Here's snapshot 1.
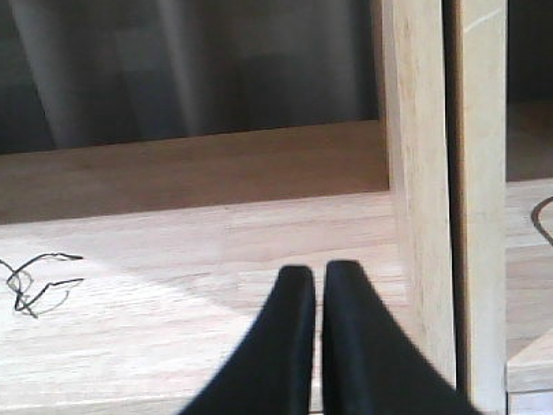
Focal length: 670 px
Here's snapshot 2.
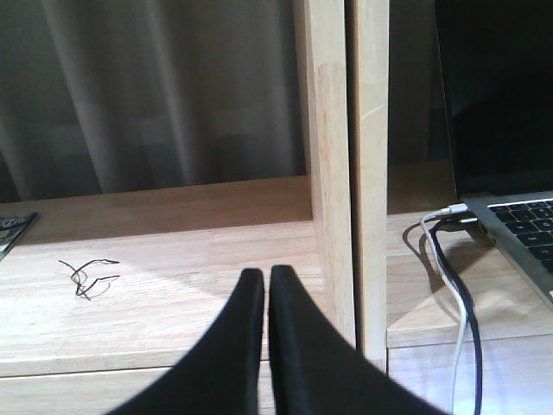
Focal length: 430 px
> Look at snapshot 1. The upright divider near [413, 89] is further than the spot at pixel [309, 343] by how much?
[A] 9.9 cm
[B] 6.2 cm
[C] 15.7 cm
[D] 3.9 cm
C
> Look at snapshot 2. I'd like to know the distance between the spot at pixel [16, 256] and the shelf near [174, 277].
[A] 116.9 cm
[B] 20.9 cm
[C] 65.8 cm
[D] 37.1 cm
B
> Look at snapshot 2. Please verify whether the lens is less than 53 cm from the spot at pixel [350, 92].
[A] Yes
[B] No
A
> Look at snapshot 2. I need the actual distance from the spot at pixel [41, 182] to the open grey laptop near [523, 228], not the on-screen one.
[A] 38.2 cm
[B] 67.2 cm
B
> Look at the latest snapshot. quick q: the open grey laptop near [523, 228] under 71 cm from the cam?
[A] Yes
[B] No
A
